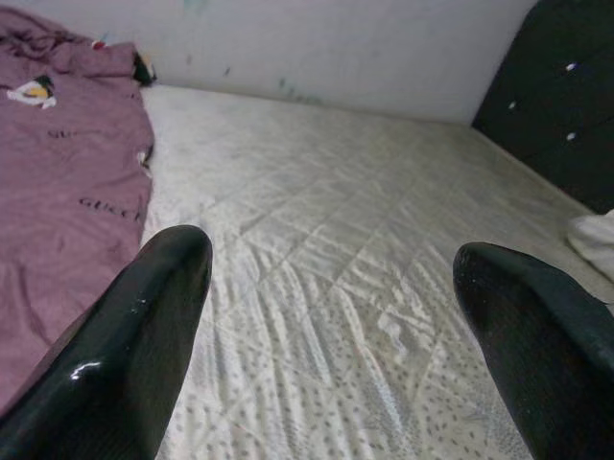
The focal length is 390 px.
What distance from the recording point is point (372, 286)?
0.67m

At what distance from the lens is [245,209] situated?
2.499 feet

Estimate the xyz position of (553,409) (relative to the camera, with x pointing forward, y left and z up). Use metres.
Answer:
(0.066, -0.042, -0.031)

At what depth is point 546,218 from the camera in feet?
3.57

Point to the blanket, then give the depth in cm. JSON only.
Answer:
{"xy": [59, 173], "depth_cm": 67.8}

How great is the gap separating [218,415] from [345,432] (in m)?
0.15

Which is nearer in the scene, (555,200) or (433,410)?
(433,410)

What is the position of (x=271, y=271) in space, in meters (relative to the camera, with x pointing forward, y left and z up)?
(0.641, 0.063, -0.068)

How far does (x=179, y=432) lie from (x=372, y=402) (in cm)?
23.3

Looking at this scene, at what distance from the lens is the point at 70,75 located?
95.7cm

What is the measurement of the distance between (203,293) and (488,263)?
0.232 ft

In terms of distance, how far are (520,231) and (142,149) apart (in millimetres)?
910

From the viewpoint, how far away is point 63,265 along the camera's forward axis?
1.707 ft

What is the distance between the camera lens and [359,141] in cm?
118.6

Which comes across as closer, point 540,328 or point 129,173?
point 540,328

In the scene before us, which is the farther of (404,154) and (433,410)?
(404,154)

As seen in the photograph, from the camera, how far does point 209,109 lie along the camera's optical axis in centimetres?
109.8

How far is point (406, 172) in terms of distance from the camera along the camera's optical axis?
3.571 ft
